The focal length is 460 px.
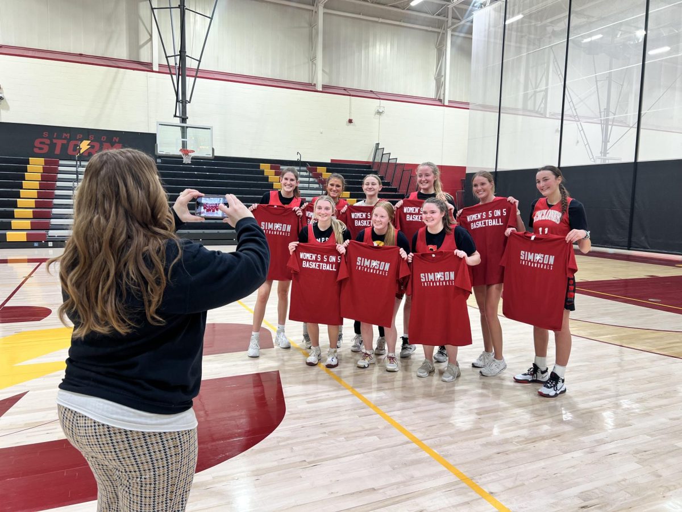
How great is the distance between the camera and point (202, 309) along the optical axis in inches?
42.8

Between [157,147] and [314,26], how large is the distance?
7620 mm

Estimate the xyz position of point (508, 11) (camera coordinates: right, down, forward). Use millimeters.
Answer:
(5283, -7705, 14406)

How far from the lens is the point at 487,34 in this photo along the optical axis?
15180 millimetres

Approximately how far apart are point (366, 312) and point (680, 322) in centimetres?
409

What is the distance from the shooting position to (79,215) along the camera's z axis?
3.43 ft

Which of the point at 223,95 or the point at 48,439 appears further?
the point at 223,95

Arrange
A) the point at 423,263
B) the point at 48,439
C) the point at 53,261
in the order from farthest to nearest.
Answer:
the point at 423,263 > the point at 48,439 > the point at 53,261

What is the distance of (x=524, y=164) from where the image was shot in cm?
1414

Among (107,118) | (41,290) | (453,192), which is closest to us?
(41,290)

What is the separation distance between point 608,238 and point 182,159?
40.8ft

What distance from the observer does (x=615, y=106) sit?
11672mm

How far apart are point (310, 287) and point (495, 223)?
5.11 ft

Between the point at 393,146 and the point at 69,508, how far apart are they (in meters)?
16.7

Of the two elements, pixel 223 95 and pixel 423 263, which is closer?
pixel 423 263

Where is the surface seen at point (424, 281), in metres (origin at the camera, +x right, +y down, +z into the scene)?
(0.63, 0.19, 3.43)

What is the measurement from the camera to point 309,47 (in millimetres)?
16625

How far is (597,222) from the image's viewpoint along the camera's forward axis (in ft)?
40.0

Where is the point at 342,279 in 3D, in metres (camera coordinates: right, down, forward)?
(0.02, 0.18, 3.64)

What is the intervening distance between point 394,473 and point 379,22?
18153 millimetres

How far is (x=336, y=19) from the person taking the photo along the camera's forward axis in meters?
16.8

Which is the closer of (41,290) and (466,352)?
(466,352)

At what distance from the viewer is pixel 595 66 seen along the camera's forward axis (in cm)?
1210
